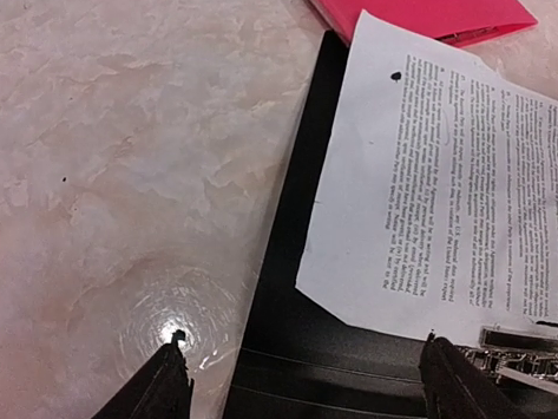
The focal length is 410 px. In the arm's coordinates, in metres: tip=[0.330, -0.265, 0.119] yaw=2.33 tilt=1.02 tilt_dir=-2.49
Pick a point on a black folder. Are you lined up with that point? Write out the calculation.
Black folder: at (315, 375)
Where the gripper would land if it went straight down: (285, 375)
Offset right in the image ~ 0.015 m
Offset up in the image ~ 0.000 m
Image right, in the arm's axes = (cos(yaw), sin(yaw)) = (cos(2.33), sin(2.33)) = (-0.688, 0.725)
Image up, in the arm's axes = (-sin(yaw), cos(yaw)) = (-0.725, -0.688)
Move = offset right * image right + offset up * image up = 0.015 * (-0.688, 0.725) + 0.000 * (-0.725, -0.688) = (-0.010, 0.011) m
Goal = tip + move = (0.330, -0.265) + (-0.010, 0.011) = (0.320, -0.254) m
Length of the move = sqrt((-0.010)**2 + 0.011**2) = 0.015 m
Lined up (within 0.02 m)? 0.015 < 0.02, so yes
